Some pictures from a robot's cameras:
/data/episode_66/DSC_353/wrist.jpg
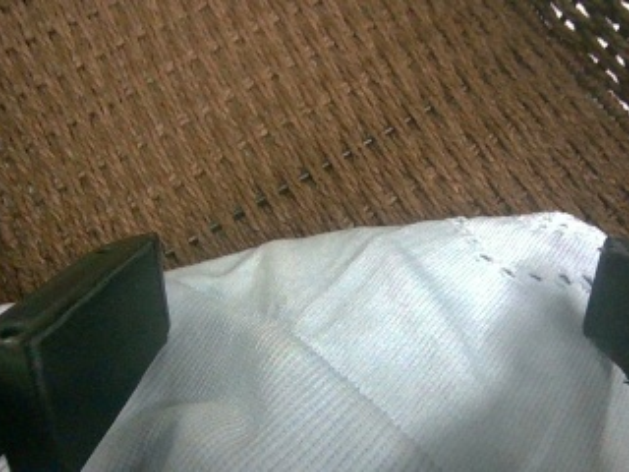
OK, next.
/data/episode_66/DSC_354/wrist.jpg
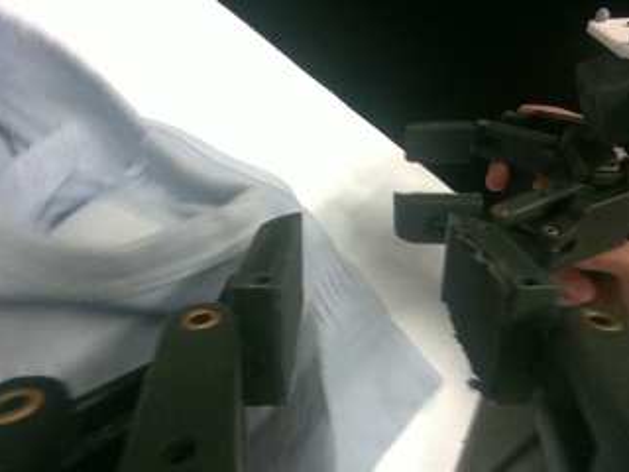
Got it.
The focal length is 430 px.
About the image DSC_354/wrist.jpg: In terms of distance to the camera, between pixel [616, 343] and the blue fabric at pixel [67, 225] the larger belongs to the blue fabric at pixel [67, 225].
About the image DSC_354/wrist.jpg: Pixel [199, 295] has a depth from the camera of 20.5 centimetres.
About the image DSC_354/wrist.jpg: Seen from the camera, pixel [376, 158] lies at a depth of 36.5 centimetres.
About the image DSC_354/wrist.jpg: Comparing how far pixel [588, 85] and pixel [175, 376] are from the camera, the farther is pixel [588, 85].
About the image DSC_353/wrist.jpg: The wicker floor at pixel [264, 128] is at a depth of 18.8 centimetres.
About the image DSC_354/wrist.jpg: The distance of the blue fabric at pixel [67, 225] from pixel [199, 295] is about 7.2 centimetres.
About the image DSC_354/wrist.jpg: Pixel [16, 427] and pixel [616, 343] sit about 8.3 centimetres from each other.
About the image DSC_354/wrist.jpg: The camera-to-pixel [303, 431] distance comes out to 20.3 centimetres.
